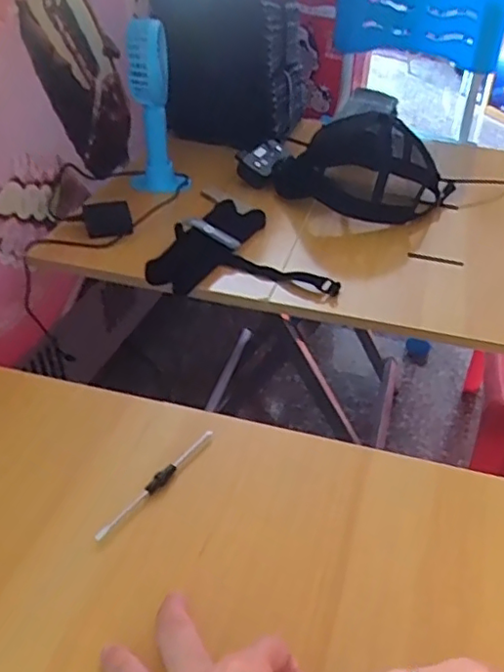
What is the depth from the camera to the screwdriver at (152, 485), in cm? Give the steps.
Edges: (98, 542), (209, 430)
Actual size across the line of sight ≈ 11.4 cm
Apparent size = √((209 - 98)² + (542 - 430)²) = 158 px
Focal length ≈ 620 px
Depth = focal length · actual size / apparent size = 620 · 11.4 / 158 = 44.7 cm
